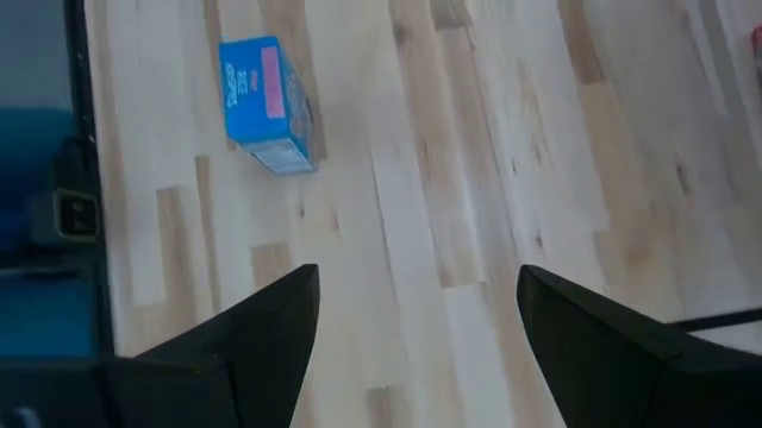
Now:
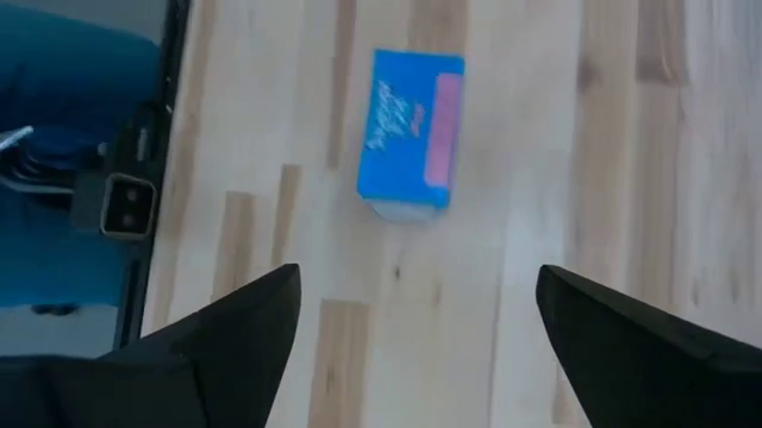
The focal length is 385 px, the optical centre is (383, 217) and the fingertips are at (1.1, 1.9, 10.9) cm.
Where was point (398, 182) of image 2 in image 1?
[254, 123]
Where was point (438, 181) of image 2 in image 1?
[279, 114]
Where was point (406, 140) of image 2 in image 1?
[251, 95]
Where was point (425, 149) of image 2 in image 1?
[264, 97]
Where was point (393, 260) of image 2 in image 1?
[295, 204]
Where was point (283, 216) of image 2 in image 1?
[205, 197]
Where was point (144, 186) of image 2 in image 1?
[86, 199]
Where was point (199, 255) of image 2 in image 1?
[145, 245]
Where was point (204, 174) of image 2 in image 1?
[133, 184]
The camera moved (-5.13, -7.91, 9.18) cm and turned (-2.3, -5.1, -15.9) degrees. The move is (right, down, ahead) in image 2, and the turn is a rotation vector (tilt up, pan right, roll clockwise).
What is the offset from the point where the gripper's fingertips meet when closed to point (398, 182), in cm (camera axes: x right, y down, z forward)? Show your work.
Match in image 1: (254, 123)
Lens distortion: small
Without the rotation = (254, 123) rotated by (2.3, 5.1, 15.9) degrees = (322, 82)
Disparity in y = 82 − 182 = -100 px
Pixels from centre = 82 − 217 = -135 px
Depth = (focal length × move down − pixels from centre × move ahead) / disparity = (385 × (-7.91) − (-135) × 9.18) / (-100) = (-3045.35 − (-1239.3)) / (-100) = -1806.05 / (-100) = 18.1 cm
Right of the camera = (x − centre x) × depth / focal length = (398 − 383) × 18.1 / 385 = 0.7 cm
Down from the camera = (y − centre y) × depth / focal length = (182 − 217) × 18.1 / 385 = -1.6 cm
Offset = (right, down, depth) − fingertips = (0.7, -1.6, 18.1) − (1.1, 1.9, 10.9) = (-0.4, -3.5, 7.2) cm
Would the fingertips close on that exact spot? no
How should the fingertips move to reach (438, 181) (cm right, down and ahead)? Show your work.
Match in image 1: (279, 114)
Lens distortion: small
Without the rotation = (279, 114) rotated by (2.3, 5.1, 15.9) degrees = (347, 79)
Disparity in y = 79 − 181 = -102 px
Pixels from centre = 79 − 217 = -138 px
Depth = (focal length × move down − pixels from centre × move ahead) / disparity = (385 × (-7.91) − (-138) × 9.18) / (-102) = (-3045.35 − (-1266.84)) / (-102) = -1778.51 / (-102) = 17.4 cm
Right of the camera = (x − centre x) × depth / focal length = (438 − 383) × 17.4 / 385 = 2.5 cm
Down from the camera = (y − centre y) × depth / focal length = (181 − 217) × 17.4 / 385 = -1.6 cm
Offset = (right, down, depth) − fingertips = (2.5, -1.6, 17.4) − (1.1, 1.9, 10.9) = (1.4, -3.5, 6.5) cm
Would the fingertips close on that exact spot? no
